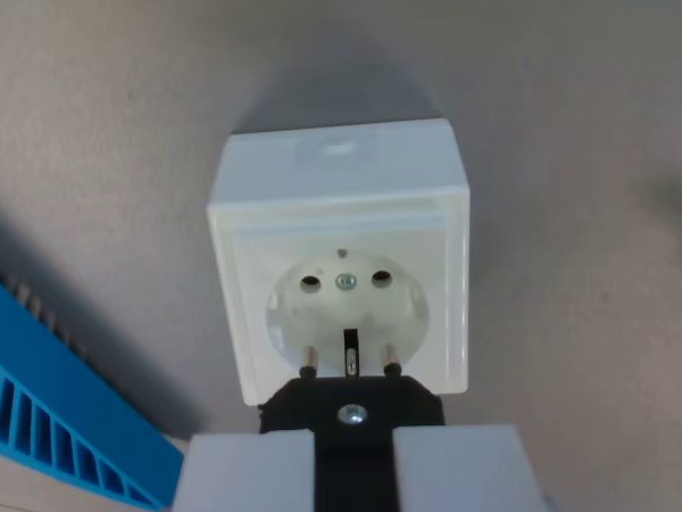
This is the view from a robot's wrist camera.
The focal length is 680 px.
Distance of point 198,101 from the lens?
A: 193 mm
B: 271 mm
A
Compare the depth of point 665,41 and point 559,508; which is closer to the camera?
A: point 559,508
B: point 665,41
B
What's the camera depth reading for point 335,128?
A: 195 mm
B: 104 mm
A
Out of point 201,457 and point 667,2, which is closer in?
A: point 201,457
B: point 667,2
A
